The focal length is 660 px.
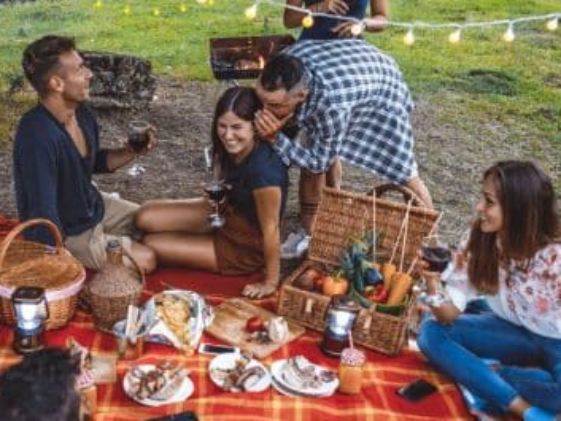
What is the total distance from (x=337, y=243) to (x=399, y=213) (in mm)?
438

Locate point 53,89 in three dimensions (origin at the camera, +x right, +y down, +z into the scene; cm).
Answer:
(-137, -73, 392)

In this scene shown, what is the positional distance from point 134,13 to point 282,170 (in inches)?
457

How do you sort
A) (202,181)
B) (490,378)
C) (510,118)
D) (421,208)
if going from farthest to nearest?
(510,118)
(202,181)
(421,208)
(490,378)

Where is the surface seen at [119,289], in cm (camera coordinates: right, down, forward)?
(-92, 45, 374)

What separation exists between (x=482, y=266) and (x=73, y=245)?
2.53 metres

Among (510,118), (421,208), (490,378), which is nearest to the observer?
(490,378)

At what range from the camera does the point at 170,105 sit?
854 centimetres

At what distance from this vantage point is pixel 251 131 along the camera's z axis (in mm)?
4129

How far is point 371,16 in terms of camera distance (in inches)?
214

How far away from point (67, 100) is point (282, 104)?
1.36 metres

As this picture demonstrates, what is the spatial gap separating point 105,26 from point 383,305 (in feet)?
37.1

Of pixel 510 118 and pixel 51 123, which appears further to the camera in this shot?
pixel 510 118

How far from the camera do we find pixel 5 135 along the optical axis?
7.26m

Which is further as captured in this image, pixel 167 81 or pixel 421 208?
pixel 167 81

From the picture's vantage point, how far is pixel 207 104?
28.7 feet

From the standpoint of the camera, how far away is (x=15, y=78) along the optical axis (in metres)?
9.18

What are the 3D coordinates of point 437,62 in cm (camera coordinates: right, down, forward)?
(265, -251, 1142)

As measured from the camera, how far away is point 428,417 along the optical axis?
11.1 ft

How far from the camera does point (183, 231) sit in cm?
469

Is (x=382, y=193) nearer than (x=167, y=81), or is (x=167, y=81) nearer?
(x=382, y=193)

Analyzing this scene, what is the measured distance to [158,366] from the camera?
342 centimetres

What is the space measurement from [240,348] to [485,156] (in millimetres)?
4866
